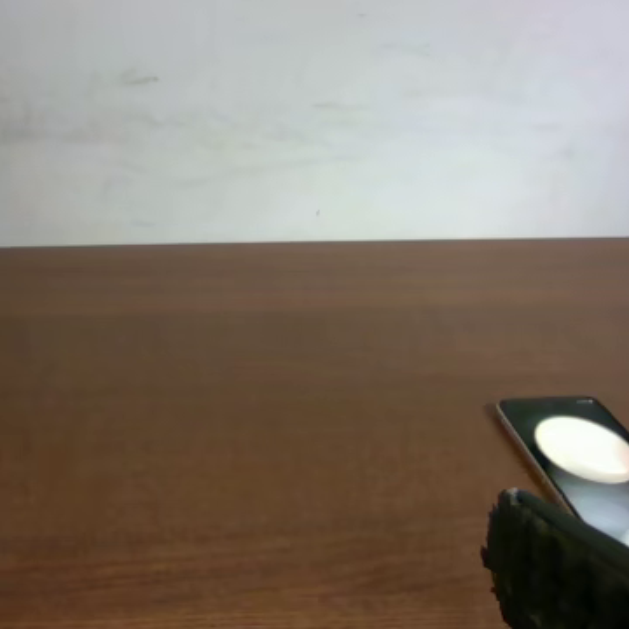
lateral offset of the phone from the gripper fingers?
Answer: right: 8.5 in
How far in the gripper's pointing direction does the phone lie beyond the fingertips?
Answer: around 7.0 in
